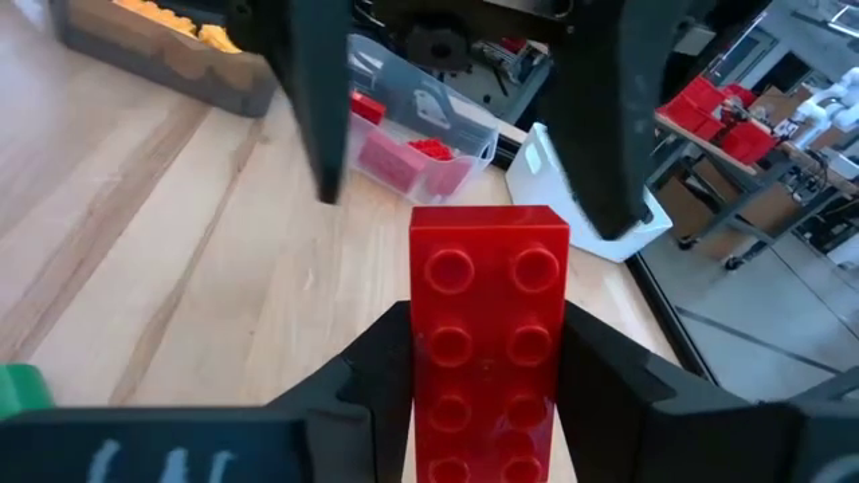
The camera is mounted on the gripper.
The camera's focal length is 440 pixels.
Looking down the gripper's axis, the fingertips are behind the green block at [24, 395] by 43 mm.
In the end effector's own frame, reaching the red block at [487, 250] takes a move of 1 mm to the right, 24 mm up and 15 mm back.
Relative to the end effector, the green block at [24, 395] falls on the left.
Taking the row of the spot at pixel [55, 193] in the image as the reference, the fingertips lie below it.
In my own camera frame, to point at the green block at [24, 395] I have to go down.
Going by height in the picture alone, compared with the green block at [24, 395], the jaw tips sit higher.
